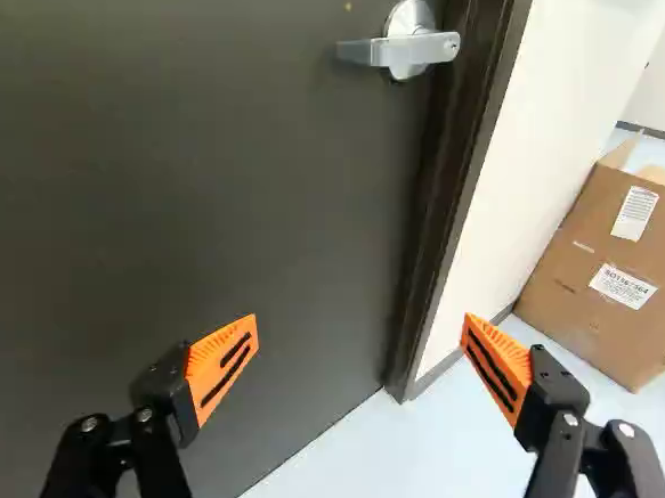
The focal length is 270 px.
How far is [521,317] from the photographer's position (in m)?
1.154

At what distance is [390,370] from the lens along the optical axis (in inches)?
35.18

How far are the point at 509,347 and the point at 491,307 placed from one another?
98.6 cm

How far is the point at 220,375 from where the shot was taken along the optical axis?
146 millimetres

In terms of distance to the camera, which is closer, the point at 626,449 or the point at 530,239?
the point at 626,449

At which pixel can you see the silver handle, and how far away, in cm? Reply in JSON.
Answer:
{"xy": [400, 51], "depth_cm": 28.1}

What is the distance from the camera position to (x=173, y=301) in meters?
0.378

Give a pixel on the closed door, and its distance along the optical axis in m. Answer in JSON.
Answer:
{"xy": [208, 180], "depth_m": 0.324}

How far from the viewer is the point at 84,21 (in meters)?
0.219

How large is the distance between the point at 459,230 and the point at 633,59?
1.997 ft

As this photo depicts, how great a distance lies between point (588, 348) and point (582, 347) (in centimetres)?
2.1

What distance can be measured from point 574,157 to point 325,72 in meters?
0.720

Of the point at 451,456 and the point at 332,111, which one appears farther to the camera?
the point at 451,456

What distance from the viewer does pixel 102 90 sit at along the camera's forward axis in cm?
24.4

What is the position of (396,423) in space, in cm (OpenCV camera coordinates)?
(21.7, 59.3, 87.8)

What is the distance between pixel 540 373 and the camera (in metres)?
0.113

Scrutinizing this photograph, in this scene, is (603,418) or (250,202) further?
(603,418)

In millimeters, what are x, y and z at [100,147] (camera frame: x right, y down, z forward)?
(-208, -91, 262)

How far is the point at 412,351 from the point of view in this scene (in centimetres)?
76.1
